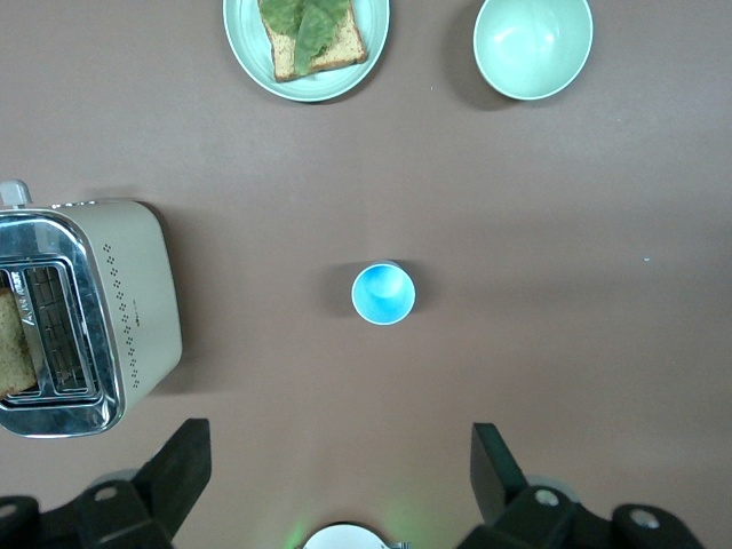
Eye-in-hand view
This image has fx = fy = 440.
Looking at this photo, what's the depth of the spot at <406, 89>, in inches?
22.3 inches

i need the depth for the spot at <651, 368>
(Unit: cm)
65.1 centimetres

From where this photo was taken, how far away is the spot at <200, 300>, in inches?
25.0 inches

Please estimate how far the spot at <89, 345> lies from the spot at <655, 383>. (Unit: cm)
75.4 centimetres

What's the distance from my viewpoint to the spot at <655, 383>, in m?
0.657 metres

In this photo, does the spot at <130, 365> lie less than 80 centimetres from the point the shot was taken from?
yes

